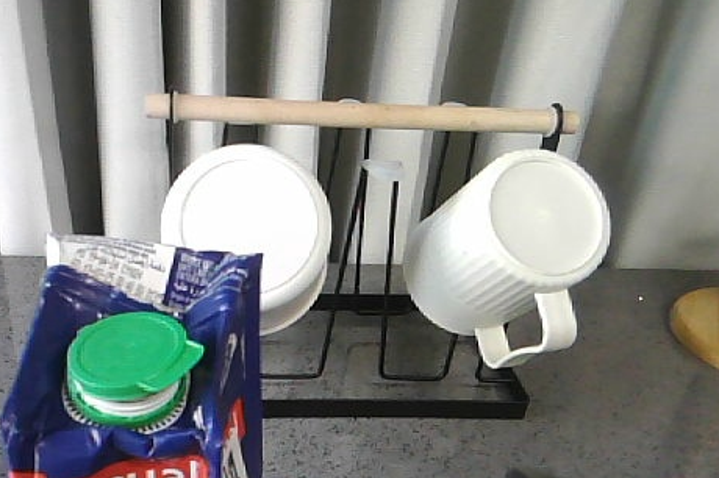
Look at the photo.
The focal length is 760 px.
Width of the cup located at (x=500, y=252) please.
11.2 cm
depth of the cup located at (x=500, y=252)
38.0 cm
